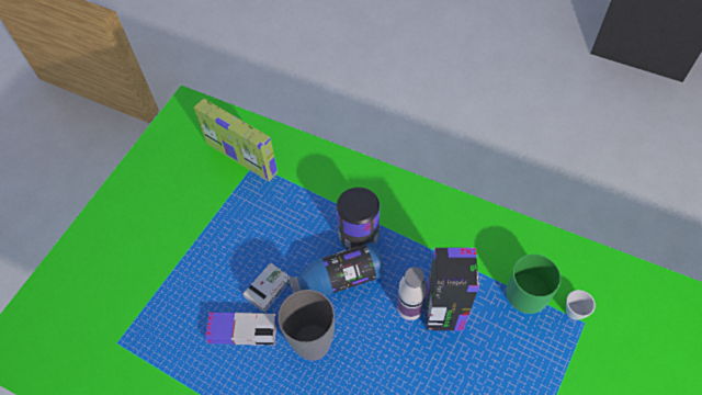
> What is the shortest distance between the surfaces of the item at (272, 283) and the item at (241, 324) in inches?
0.5
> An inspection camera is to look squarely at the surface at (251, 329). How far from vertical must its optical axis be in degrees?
0
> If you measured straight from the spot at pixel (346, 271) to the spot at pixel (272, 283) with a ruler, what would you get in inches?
5.3
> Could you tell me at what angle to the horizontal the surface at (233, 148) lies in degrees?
90
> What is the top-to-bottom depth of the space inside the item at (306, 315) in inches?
4.7
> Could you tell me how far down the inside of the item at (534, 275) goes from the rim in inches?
2.8
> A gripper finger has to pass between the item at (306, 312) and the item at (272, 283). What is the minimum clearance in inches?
2.7
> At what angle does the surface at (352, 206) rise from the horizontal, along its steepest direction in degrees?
0
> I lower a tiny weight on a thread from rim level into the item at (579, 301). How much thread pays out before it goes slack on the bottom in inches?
1.4
